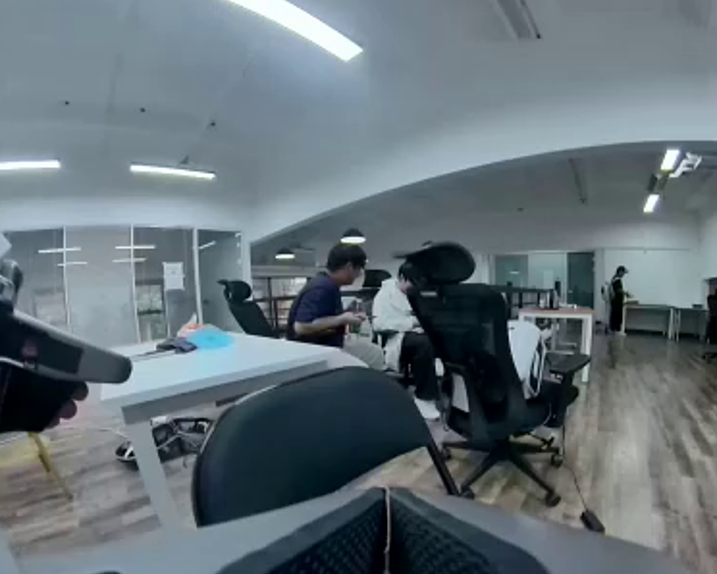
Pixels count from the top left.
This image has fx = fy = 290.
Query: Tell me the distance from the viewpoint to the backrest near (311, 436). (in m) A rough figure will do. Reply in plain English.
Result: Roughly 0.4 m.
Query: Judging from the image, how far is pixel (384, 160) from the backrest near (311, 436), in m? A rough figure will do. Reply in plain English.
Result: Looks like 3.8 m.
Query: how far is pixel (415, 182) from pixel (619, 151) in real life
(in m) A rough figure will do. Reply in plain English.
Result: ~2.1 m
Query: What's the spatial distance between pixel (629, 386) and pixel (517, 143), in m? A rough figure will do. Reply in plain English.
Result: Approximately 2.7 m.
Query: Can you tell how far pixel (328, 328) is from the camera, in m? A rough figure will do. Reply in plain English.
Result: 1.8 m.
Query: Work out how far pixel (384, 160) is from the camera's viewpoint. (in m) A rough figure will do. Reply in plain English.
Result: It's roughly 3.7 m from the lens.
